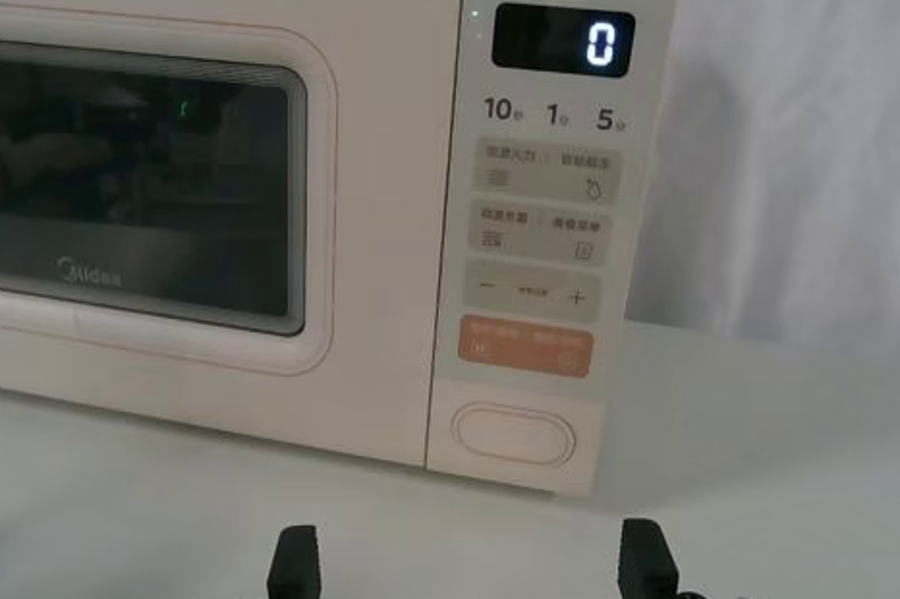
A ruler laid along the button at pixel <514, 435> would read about 6 centimetres.
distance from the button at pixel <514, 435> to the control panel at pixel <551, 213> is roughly 11 centimetres
